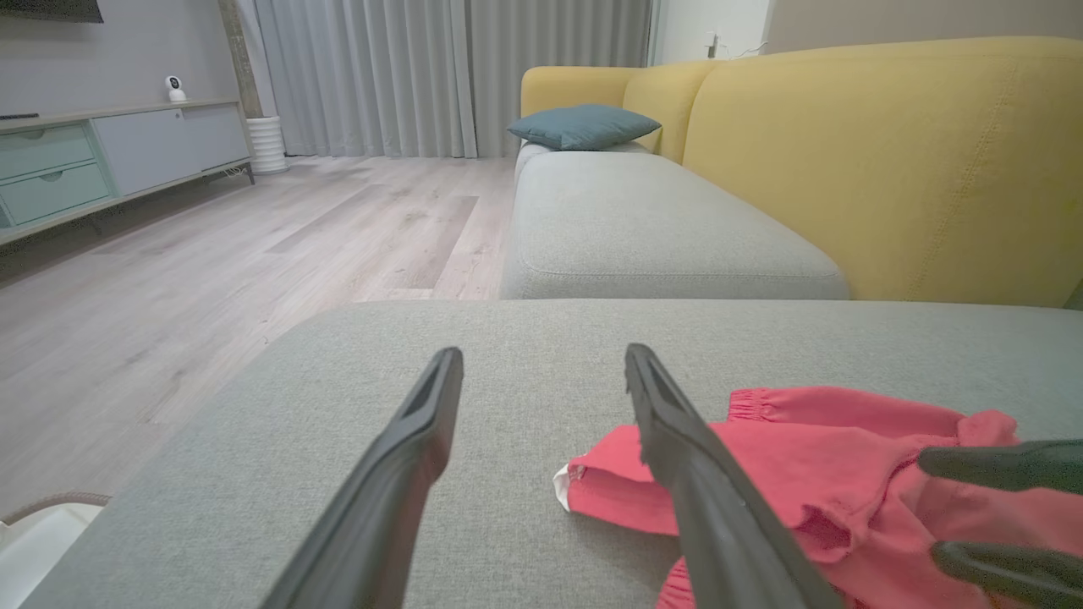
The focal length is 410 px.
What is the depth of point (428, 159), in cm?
344.4
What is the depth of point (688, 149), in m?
1.472
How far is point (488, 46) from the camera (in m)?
3.178
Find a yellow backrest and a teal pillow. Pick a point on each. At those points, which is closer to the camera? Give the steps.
Yellow backrest: pixel (887, 170), depth: about 62.4 cm
Teal pillow: pixel (583, 125), depth: about 159.5 cm
Comparison: 62.4 < 159.5
Closer to the camera: yellow backrest
